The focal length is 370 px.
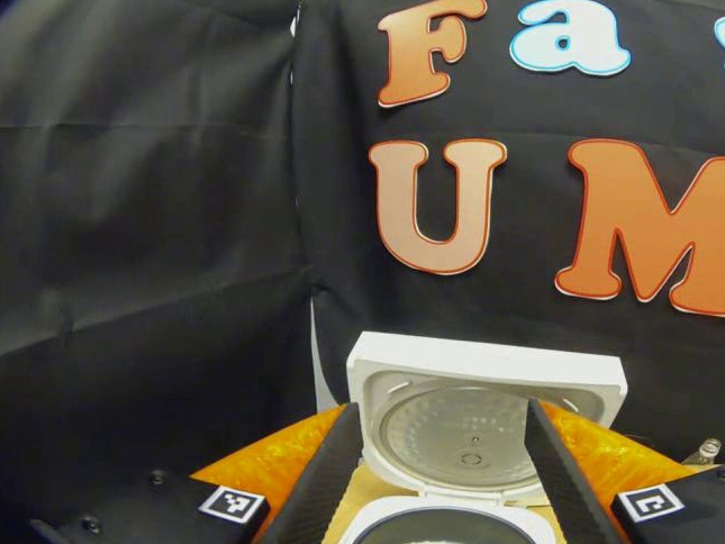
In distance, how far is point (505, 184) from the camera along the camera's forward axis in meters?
0.572

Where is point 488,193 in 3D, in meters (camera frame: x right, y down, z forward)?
(0.222, -0.160, 0.599)

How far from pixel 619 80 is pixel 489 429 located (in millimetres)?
614

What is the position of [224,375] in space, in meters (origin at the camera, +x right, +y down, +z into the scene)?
(-0.334, 0.273, 0.773)

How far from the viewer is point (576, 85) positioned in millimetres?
449

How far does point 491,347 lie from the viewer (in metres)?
0.263

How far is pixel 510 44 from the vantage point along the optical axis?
51.2cm

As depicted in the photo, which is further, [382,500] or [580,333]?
[580,333]

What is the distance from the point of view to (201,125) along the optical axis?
681mm

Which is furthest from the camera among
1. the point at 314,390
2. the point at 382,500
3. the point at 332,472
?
the point at 314,390

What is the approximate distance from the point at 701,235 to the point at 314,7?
3.982ft

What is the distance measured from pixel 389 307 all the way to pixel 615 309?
1.667 feet

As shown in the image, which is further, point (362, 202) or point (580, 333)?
point (362, 202)

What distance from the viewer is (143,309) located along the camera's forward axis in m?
0.591

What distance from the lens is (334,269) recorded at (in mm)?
941

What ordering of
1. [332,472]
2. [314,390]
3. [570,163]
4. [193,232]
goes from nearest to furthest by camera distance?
1. [332,472]
2. [570,163]
3. [193,232]
4. [314,390]

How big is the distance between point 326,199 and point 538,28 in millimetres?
669

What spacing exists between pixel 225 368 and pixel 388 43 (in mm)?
951

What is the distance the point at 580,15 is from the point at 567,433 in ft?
2.438

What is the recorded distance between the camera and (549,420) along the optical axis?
0.113 metres

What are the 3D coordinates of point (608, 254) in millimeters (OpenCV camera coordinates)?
(376, -29, 458)

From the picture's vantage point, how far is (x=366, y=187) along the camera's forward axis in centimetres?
85.0
